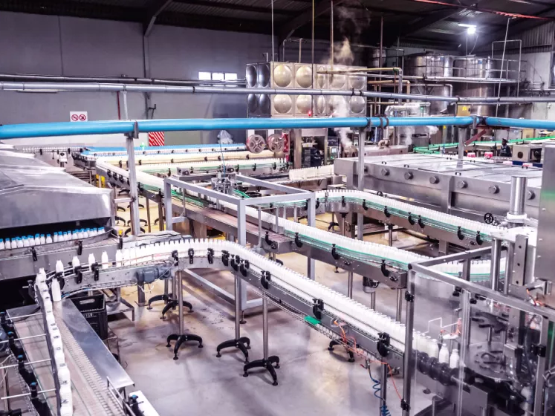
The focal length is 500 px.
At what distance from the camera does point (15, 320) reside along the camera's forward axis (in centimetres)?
241

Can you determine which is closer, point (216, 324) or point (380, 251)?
point (380, 251)

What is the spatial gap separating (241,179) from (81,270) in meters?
1.98

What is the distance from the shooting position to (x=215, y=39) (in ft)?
40.5

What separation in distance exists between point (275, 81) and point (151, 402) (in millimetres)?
6569

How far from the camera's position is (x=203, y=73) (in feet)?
40.2

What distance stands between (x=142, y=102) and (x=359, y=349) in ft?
34.5

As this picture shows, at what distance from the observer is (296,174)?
5.94 m

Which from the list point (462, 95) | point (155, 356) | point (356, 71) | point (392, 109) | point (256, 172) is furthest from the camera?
point (462, 95)

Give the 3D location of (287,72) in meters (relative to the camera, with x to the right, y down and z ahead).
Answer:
(0.17, -2.40, 8.88)

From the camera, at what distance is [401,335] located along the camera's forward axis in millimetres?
2055

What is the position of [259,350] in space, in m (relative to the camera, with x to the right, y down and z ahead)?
(-0.14, 1.14, 4.05)

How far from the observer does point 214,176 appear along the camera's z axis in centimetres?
519

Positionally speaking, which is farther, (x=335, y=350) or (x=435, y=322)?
(x=335, y=350)

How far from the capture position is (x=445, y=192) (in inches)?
175

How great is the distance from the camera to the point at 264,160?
6.98m

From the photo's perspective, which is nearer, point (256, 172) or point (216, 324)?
point (216, 324)

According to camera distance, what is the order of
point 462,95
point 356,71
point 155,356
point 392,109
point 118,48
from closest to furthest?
point 155,356
point 392,109
point 356,71
point 118,48
point 462,95

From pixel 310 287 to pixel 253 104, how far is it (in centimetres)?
724

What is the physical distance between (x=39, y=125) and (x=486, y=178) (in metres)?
3.43

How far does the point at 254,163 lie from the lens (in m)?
6.54

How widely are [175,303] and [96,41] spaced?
810cm

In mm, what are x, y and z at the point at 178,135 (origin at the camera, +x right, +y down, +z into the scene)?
(-2364, -1733, 12029)
